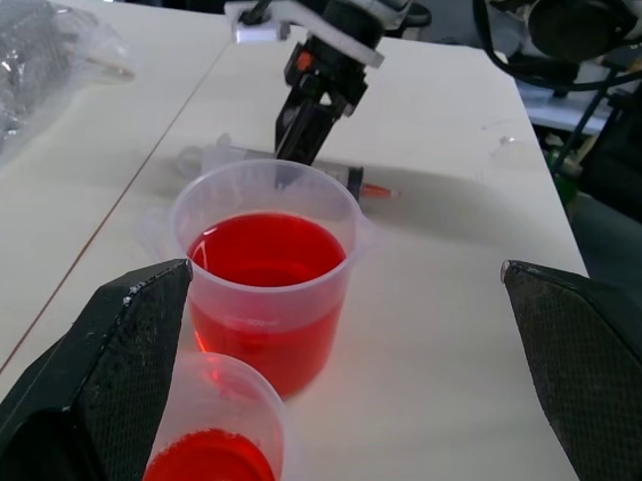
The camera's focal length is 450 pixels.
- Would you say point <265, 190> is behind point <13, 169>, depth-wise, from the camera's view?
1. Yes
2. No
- 2
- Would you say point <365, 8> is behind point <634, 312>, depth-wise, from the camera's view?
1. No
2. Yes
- 2
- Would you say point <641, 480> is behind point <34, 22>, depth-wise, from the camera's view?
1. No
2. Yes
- 1
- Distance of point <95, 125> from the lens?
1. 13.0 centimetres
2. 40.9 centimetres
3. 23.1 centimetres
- 2
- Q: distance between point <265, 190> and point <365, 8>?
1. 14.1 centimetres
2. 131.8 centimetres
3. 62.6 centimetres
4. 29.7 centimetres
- 1
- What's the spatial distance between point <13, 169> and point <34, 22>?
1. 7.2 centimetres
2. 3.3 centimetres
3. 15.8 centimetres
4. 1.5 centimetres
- 3
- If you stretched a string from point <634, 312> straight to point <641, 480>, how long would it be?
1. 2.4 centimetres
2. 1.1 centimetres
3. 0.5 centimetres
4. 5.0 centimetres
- 1
